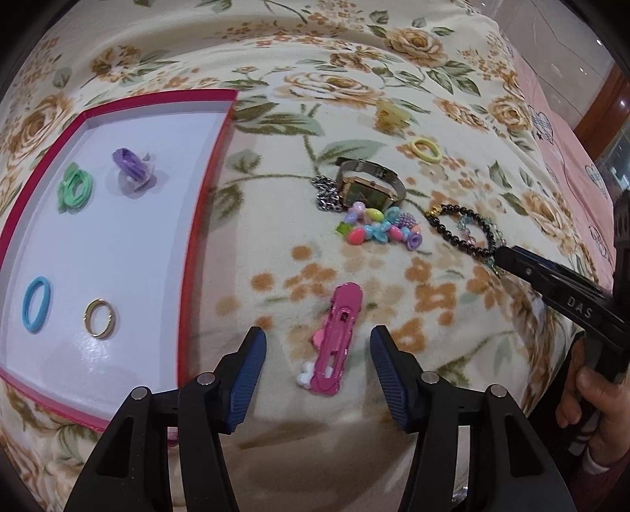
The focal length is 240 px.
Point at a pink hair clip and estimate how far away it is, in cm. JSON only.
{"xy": [320, 377], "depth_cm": 10.9}
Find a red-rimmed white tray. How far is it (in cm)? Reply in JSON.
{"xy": [128, 251], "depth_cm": 12.0}
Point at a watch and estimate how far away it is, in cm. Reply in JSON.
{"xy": [353, 189], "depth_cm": 16.3}
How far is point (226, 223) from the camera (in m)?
0.146
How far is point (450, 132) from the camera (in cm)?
27.4
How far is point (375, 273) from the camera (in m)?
0.146
